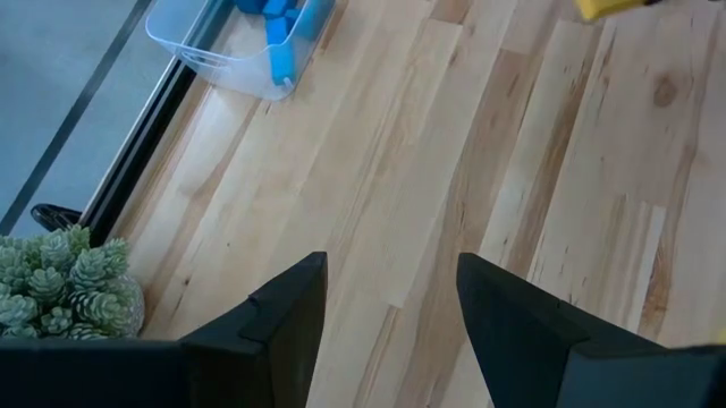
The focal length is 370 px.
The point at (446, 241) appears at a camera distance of 0.329 meters.
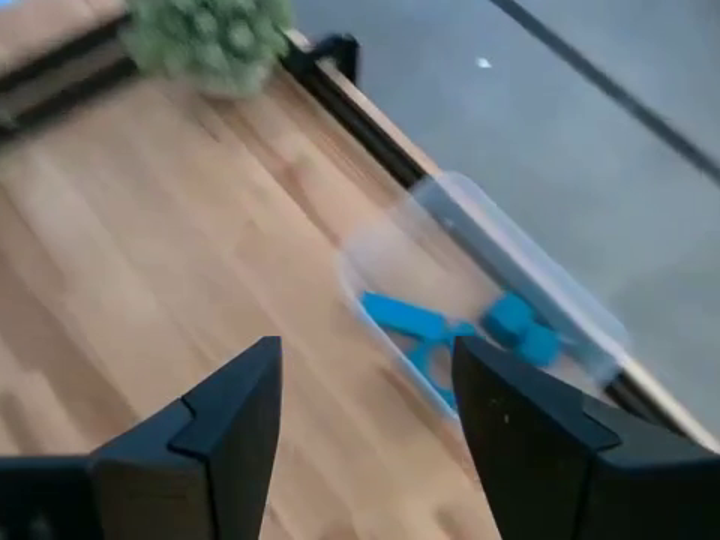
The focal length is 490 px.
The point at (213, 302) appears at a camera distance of 0.429 meters.
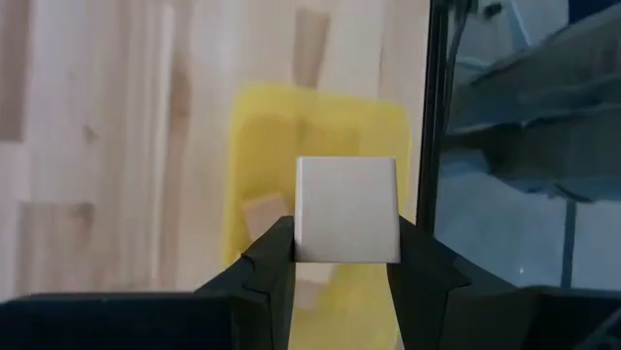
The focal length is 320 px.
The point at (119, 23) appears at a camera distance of 0.225 meters.
